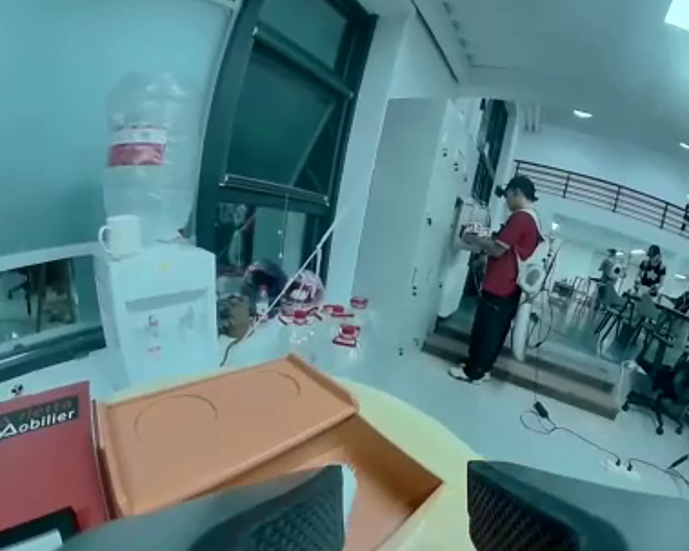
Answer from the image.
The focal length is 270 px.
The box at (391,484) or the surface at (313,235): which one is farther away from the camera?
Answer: surface at (313,235)
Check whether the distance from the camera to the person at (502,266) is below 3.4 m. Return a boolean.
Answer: True
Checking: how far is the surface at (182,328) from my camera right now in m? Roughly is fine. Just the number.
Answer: 0.8
